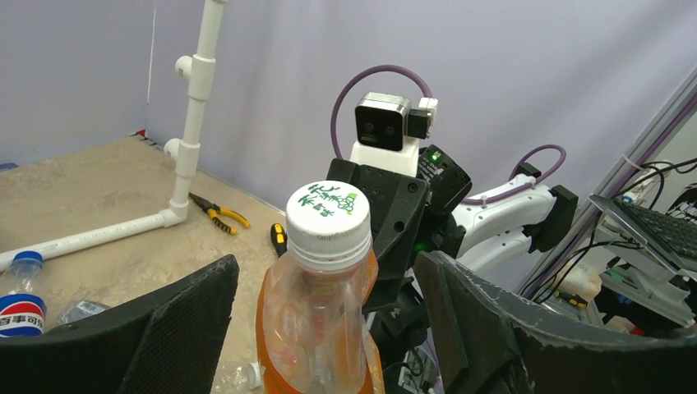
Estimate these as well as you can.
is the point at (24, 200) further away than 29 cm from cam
yes
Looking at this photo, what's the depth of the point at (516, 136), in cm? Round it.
68 cm
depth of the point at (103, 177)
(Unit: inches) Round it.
29 in
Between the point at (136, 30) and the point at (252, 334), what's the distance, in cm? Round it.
72 cm
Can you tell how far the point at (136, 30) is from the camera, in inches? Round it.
31 in
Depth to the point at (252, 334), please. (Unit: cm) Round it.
55 cm
